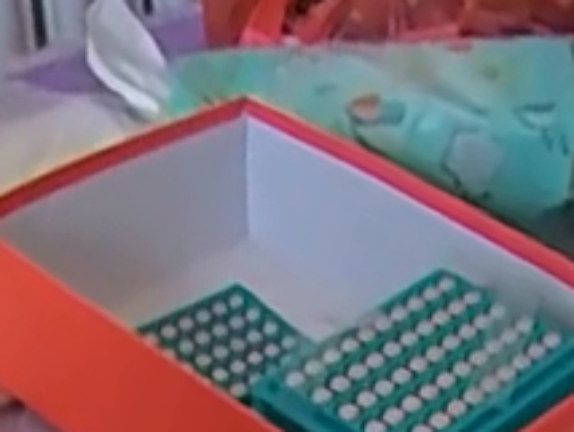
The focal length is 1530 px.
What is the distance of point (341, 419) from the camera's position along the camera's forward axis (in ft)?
2.13

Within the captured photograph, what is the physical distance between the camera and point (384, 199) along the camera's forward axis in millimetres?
823

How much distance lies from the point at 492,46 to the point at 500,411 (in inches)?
14.62

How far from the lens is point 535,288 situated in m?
0.76

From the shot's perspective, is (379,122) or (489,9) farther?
(489,9)

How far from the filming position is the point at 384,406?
65.8 cm

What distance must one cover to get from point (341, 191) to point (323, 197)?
1.3 centimetres

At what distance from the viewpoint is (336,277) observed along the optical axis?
0.86 metres

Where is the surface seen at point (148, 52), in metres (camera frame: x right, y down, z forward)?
(-0.087, -0.103, 0.969)

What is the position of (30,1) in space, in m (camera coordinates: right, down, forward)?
(-0.212, -0.178, 1.285)

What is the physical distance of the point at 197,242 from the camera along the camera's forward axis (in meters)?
0.88

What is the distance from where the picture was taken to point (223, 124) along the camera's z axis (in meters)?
0.88

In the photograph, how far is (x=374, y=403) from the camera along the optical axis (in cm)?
65.9

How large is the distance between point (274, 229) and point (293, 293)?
3.8 cm

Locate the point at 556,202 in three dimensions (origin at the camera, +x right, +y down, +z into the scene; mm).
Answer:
(158, -8, 890)

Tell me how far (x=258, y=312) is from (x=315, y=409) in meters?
0.20

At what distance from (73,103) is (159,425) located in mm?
320

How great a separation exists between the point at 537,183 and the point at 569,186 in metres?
0.02

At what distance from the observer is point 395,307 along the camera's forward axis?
2.341 ft
